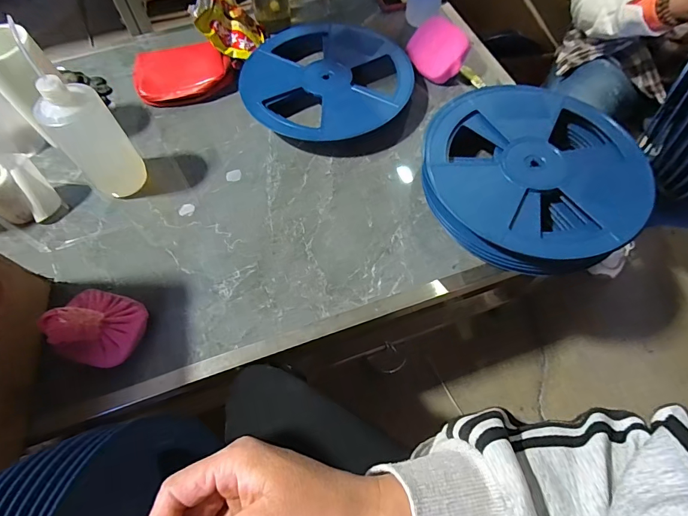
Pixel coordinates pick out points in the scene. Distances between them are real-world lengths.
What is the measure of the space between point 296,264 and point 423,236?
20.9 cm

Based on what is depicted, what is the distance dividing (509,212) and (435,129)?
0.187 metres

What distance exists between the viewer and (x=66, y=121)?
1.791 ft

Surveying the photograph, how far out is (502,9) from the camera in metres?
1.370

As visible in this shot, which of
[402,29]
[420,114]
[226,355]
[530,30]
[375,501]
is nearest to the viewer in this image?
[375,501]

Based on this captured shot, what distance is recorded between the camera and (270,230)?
0.640 meters

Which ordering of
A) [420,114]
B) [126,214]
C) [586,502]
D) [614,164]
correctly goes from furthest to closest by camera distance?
[420,114] → [126,214] → [614,164] → [586,502]

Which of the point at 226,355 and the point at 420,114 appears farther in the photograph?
the point at 420,114

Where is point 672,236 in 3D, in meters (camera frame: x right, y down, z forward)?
(0.936, -0.063, 1.154)

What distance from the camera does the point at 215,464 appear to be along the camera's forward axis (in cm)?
21.4

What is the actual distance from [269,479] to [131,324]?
0.425 metres

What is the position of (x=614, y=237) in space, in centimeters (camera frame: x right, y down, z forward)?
(36.2, -2.8, 53.9)

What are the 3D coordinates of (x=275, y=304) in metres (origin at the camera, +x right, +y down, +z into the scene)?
(-0.104, 0.070, 0.582)

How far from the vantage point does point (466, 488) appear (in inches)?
9.08

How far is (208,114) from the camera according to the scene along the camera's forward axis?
0.746 metres

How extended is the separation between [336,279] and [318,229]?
9.5cm

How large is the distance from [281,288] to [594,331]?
0.878m

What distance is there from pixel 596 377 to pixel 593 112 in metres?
0.668

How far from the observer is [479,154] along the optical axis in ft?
2.342

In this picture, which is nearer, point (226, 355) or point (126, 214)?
point (226, 355)

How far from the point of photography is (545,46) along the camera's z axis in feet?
3.883

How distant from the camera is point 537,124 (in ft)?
2.114
